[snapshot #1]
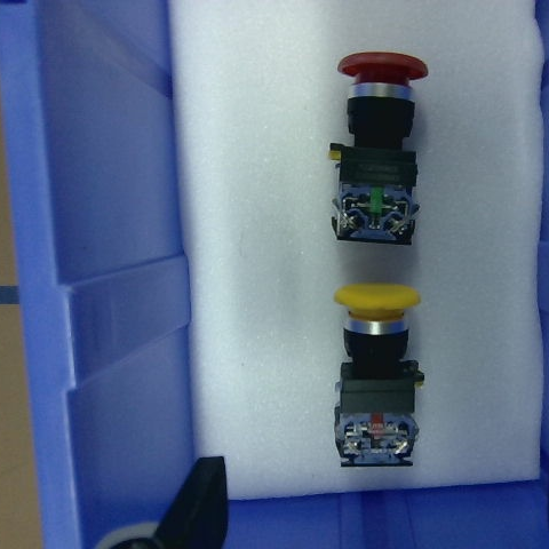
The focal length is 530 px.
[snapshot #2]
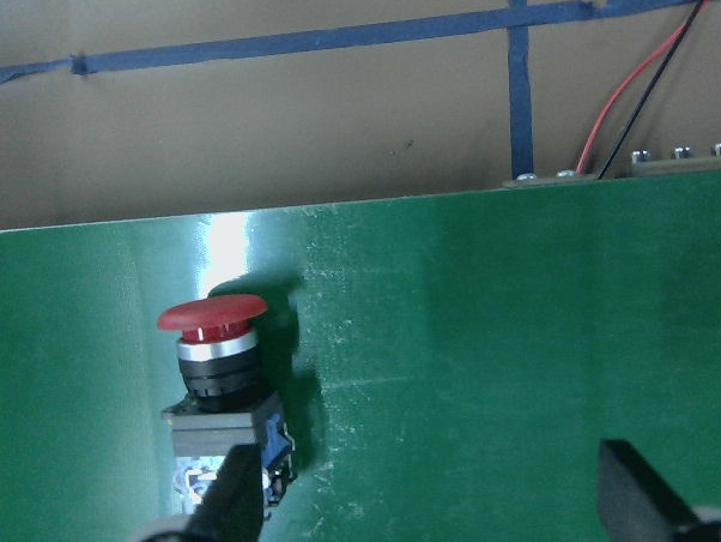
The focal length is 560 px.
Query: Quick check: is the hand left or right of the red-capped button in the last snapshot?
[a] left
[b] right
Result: b
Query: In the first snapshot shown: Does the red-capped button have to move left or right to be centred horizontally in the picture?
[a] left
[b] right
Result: a
